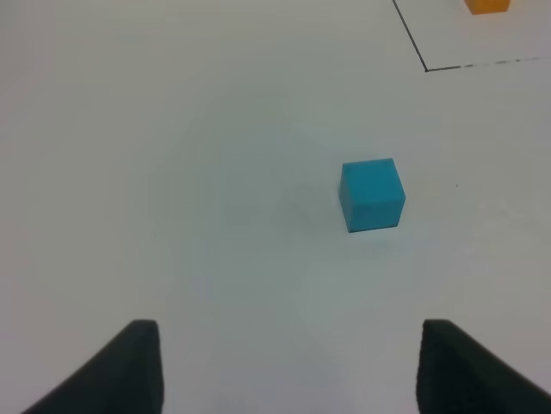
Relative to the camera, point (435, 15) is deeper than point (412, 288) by 0.19 metres.
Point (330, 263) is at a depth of 0.40 metres.
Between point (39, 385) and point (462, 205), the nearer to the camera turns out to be point (39, 385).
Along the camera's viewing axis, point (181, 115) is 0.50 metres out.
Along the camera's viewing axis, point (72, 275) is 0.40 metres out.
